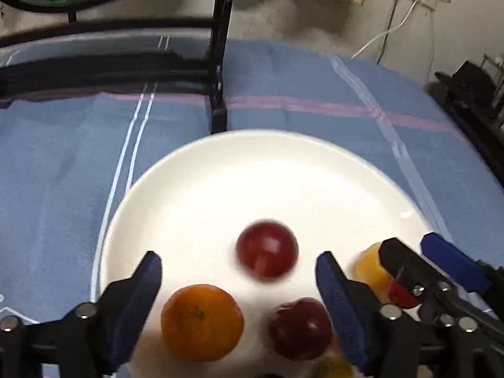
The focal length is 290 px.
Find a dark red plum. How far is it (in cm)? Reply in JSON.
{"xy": [267, 250], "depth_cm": 17.0}
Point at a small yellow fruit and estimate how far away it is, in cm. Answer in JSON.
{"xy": [330, 376], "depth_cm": 12.6}
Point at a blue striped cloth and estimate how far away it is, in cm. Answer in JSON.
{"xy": [42, 184], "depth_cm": 21.3}
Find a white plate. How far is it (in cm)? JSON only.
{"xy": [219, 184], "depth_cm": 23.5}
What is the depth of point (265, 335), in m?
0.163
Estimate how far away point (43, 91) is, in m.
0.310
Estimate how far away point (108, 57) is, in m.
0.285
